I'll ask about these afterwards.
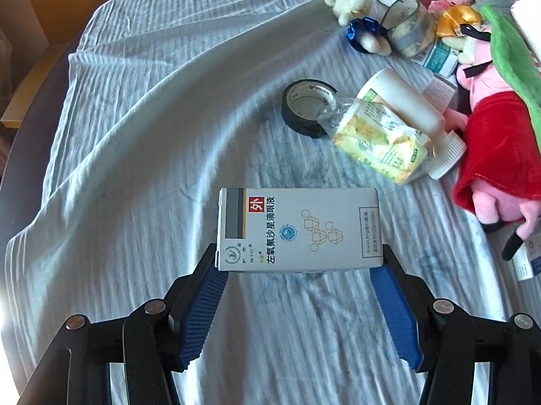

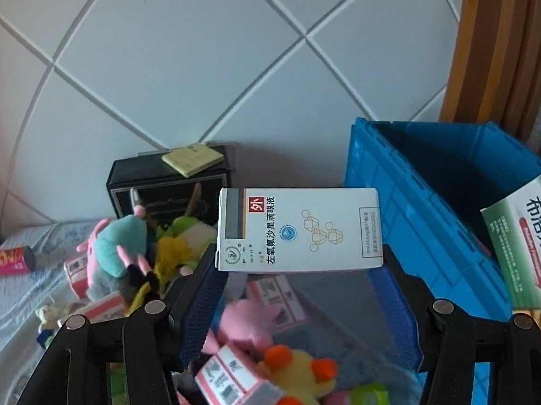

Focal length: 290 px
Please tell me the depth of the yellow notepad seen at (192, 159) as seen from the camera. Approximately 60.4 cm.
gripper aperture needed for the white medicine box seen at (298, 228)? 3.0 cm or so.
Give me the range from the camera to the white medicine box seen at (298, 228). Around 10.2 cm.
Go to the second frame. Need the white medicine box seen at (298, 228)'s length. Probably 5.9 cm.
